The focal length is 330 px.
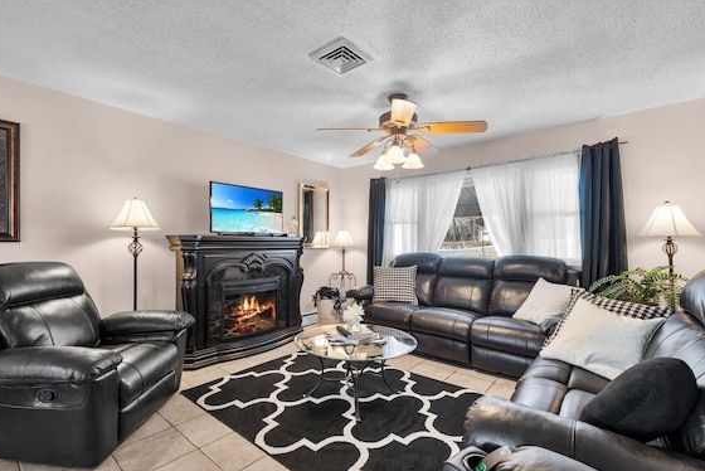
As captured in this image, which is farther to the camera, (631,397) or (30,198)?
(30,198)

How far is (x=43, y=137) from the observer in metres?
2.64

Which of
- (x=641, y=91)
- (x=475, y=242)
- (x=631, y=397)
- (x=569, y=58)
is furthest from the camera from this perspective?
(x=475, y=242)

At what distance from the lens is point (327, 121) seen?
3472 millimetres

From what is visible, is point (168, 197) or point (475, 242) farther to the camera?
point (475, 242)

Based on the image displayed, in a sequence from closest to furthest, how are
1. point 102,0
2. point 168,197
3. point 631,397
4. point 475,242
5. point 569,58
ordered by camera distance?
point 631,397
point 102,0
point 569,58
point 168,197
point 475,242

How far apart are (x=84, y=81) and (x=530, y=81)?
11.4 ft

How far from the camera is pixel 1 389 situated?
1.58m

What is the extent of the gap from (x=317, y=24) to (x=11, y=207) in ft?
8.66

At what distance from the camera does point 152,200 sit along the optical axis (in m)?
3.31

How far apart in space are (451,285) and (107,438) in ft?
10.9

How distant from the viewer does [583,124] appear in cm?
354

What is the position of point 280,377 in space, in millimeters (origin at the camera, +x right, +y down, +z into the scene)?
(-636, 1246, 2847)

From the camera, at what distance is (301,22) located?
191 centimetres

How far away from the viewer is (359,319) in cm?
269

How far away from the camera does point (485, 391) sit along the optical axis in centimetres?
264

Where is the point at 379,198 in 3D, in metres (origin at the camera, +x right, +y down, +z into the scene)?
(0.40, -0.54, 4.96)

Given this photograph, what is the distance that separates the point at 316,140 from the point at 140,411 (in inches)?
127

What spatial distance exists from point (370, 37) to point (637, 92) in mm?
2404

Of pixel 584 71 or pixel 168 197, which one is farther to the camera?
pixel 168 197

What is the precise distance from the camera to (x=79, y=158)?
284cm

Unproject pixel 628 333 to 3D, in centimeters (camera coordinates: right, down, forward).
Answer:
(155, 55, 189)

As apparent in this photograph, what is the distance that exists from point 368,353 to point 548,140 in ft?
10.3
